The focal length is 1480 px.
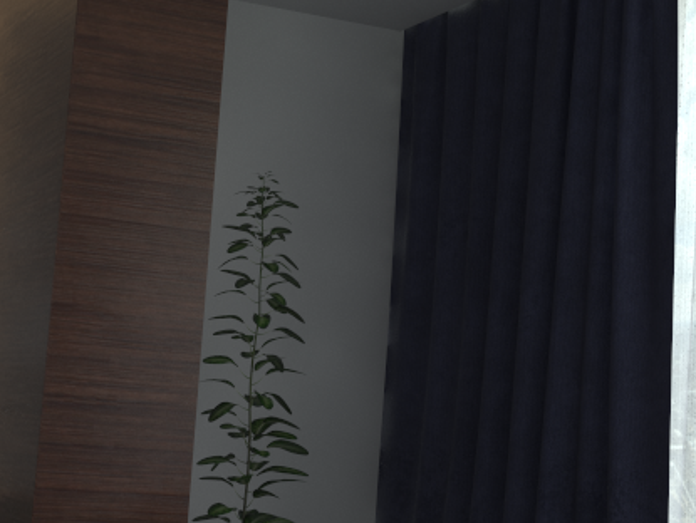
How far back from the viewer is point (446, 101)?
214 inches

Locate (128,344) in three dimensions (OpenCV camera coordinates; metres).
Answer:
(-0.62, 0.23, 4.11)

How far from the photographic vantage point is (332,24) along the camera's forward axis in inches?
223

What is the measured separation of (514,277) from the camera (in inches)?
196

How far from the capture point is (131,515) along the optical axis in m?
4.08

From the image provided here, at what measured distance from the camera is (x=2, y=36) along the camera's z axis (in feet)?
16.1

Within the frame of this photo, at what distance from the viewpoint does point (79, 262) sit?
13.3 feet

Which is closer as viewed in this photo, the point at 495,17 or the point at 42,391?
the point at 42,391

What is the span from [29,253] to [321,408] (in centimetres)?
161

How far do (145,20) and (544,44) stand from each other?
1416mm

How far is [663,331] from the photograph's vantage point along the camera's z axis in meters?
4.30

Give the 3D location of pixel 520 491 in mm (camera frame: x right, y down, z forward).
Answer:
(540, 728, 4759)

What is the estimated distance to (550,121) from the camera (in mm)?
4839

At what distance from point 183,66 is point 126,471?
1170mm

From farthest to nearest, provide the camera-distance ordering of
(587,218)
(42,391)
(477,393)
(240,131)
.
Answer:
(240,131) → (477,393) → (587,218) → (42,391)

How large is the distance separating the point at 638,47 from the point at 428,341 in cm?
144

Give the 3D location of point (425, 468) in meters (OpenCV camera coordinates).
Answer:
(0.27, 0.73, 5.29)

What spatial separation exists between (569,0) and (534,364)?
1.17 m

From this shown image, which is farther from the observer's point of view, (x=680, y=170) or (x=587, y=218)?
(x=587, y=218)

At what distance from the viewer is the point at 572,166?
470cm

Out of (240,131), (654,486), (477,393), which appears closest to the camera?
(654,486)

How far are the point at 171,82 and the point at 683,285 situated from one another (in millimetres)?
1573

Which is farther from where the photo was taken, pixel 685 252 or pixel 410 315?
pixel 410 315
